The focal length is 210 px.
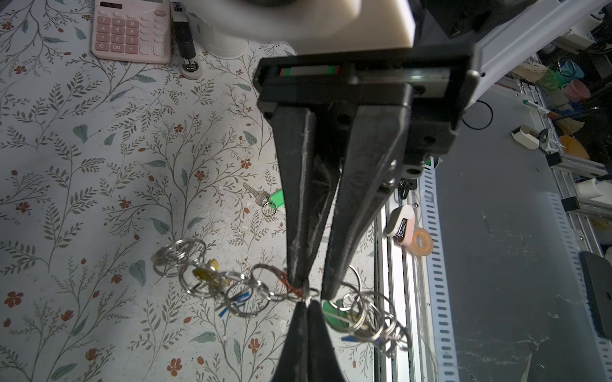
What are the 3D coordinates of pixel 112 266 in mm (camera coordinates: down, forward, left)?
(94, 286, 258)

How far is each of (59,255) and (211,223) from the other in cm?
18.3

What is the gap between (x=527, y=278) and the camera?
436 mm

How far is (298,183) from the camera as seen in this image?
9.9cm

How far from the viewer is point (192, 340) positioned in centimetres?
28.0

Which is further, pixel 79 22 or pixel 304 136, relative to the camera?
pixel 79 22

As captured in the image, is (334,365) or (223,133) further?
(223,133)

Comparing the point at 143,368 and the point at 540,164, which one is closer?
the point at 143,368

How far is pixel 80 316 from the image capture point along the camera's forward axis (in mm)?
262

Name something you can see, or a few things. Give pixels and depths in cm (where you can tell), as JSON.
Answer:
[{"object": "keys", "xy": [269, 200], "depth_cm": 36.4}, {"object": "stapler", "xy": [185, 43], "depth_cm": 36.4}, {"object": "keyring", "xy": [232, 290]}]

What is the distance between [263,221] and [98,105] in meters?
0.323

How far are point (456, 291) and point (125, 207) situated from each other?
0.561 meters

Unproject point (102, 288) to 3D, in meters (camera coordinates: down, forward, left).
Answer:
(0.117, 0.276, 0.263)

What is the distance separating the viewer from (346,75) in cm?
9.2

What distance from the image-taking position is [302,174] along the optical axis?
9.9 cm

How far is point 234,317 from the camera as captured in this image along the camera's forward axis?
299 millimetres

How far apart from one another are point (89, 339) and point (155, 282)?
0.082 m

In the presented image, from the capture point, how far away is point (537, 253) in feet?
1.523
